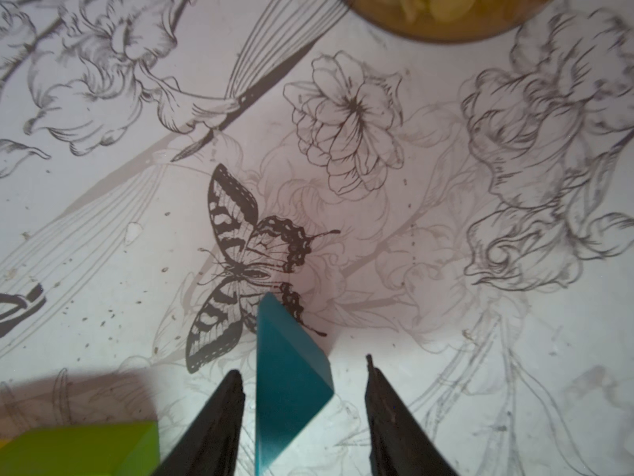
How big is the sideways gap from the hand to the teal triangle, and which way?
0.4cm left
